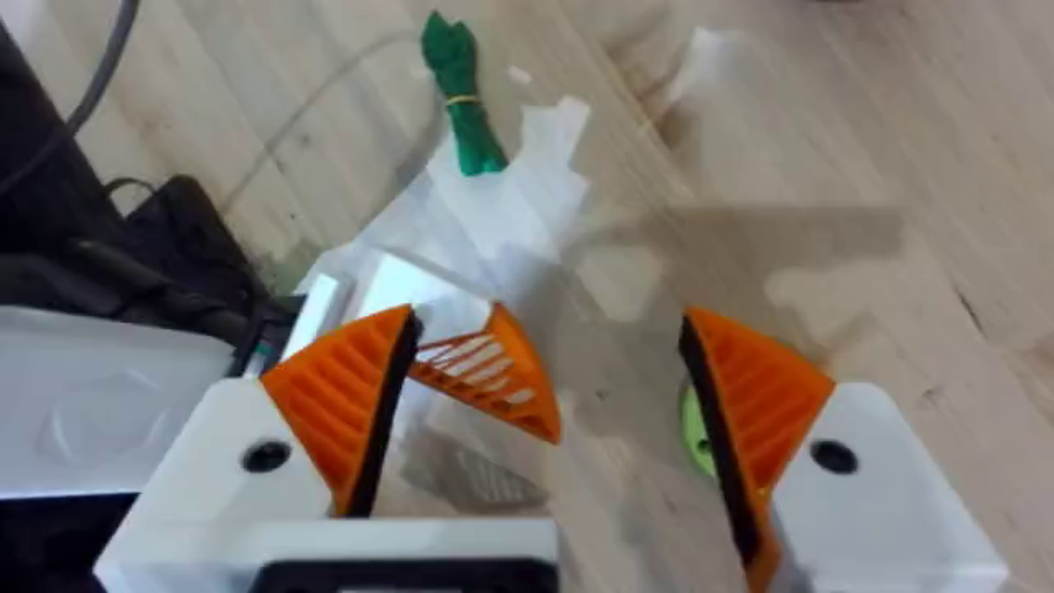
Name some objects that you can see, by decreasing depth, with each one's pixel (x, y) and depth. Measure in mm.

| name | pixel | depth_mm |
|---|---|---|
| green bundle | [448, 50] | 374 |
| green round object | [694, 432] | 366 |

